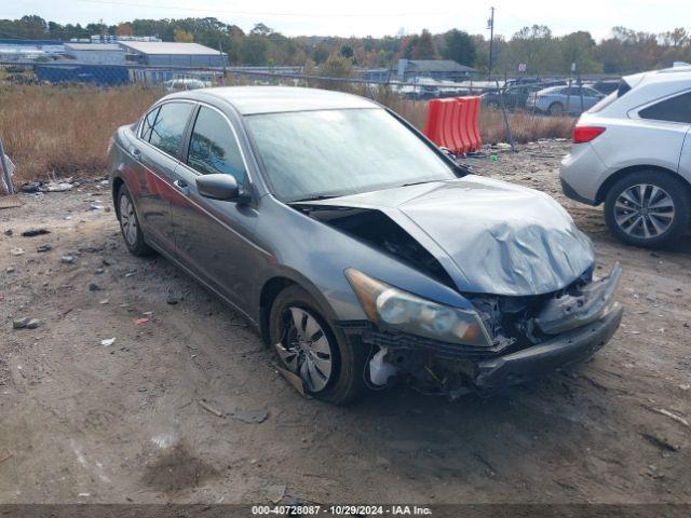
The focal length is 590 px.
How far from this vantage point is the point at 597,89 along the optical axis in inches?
1045

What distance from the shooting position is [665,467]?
3064 millimetres

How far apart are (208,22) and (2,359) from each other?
73.6 m

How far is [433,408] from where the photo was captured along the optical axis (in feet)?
11.5

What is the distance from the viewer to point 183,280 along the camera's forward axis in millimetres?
5461

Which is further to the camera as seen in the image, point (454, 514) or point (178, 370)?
point (178, 370)

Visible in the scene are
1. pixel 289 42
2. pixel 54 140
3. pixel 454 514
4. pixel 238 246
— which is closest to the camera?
pixel 454 514

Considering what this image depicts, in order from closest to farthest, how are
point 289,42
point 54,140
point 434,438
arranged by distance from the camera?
point 434,438, point 54,140, point 289,42

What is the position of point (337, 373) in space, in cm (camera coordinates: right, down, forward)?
(-5, 65, 334)

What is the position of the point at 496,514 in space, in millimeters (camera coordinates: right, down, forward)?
(700, 1186, 2744)

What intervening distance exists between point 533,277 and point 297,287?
1.33 metres

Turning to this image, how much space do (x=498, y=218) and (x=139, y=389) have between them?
2.48 meters

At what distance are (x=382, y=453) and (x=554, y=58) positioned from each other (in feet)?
177

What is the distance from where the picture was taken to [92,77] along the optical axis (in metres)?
12.7

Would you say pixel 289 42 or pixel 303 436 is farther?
pixel 289 42

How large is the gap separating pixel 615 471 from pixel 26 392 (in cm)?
348

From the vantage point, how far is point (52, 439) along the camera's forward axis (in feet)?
10.7

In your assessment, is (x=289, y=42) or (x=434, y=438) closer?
(x=434, y=438)

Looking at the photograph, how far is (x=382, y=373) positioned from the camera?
3.14 metres

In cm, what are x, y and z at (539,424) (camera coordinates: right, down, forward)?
(111, 95, 338)

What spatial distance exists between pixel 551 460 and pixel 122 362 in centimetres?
283

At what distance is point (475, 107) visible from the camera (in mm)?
13172

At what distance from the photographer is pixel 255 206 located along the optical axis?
149 inches
